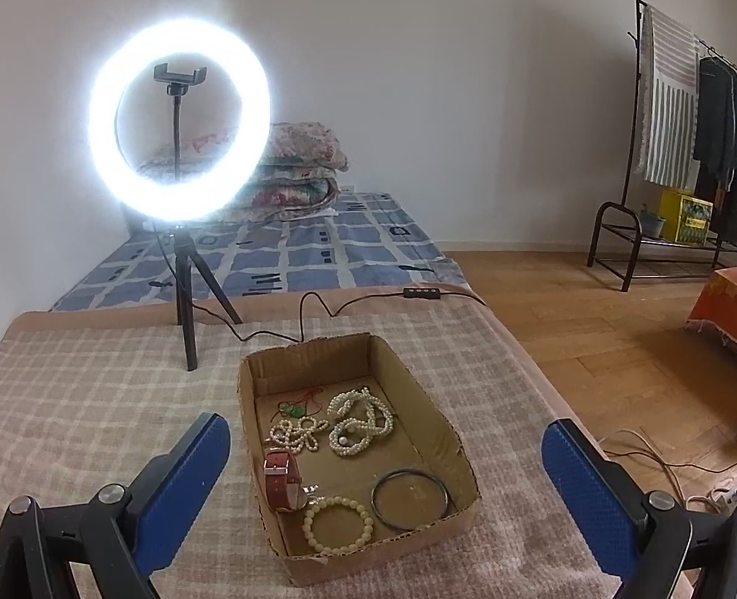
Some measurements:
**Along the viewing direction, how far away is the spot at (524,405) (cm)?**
41.7 cm

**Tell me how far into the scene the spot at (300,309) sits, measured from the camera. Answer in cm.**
64.7 cm

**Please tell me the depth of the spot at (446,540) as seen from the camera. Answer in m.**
0.272 m

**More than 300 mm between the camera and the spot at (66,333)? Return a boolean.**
true

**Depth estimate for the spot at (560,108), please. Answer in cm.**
161.7 cm

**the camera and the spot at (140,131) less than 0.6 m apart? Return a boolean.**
false

